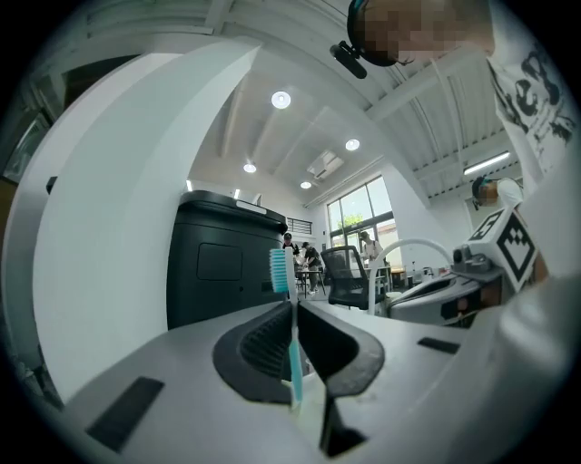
* **the surface at x=261, y=120 to the surface at x=211, y=253 depth separation:** 3.8m.
* **lens-to-surface at x=332, y=258 distance:** 1.4m.
* **farther one between the surface at x=221, y=285 and the surface at x=331, y=265:** The surface at x=331, y=265.
* **the surface at x=242, y=295 depth estimate:** 0.5m.
* **the surface at x=394, y=217 distance to camera:** 4.2m.
* **range the surface at x=221, y=285 to the surface at x=331, y=265:** 1.3m.
* **estimated 3D distance, the surface at x=242, y=295 to the surface at x=261, y=120:** 5.8m.
